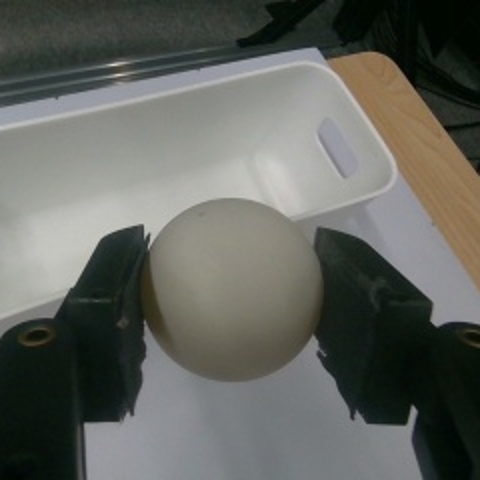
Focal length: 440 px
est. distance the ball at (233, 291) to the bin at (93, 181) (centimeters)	22.1
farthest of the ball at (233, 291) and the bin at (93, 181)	bin
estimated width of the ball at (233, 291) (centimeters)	3.6
